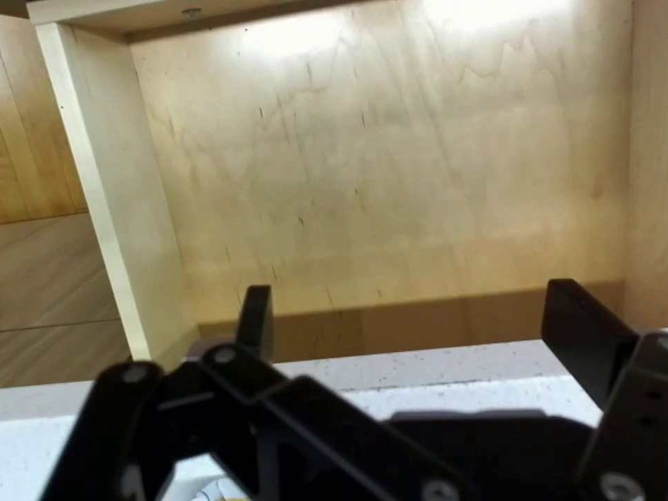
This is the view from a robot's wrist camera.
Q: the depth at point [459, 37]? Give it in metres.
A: ~0.344 meters.
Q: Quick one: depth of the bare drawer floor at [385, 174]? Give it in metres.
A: ~0.378 meters.
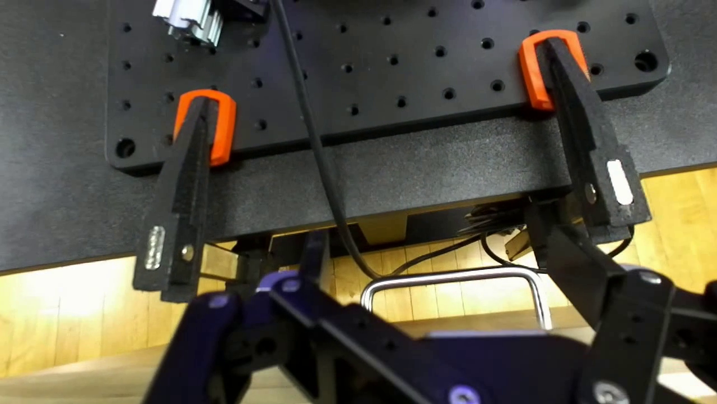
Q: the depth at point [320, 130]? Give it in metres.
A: ~0.212 meters.
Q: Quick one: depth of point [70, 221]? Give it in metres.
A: ~0.224 meters.
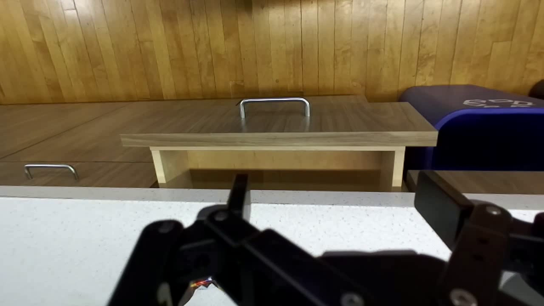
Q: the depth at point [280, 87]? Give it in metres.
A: ~1.215 meters.
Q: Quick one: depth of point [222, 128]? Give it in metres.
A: ~0.460 meters.
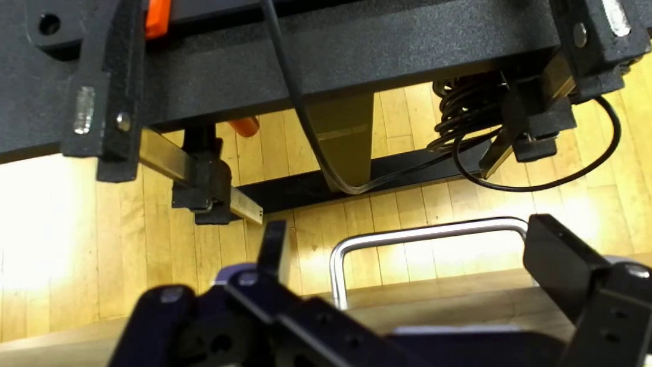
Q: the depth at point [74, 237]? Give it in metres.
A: ~1.001 meters.
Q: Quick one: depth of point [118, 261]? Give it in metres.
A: ~0.985 meters.
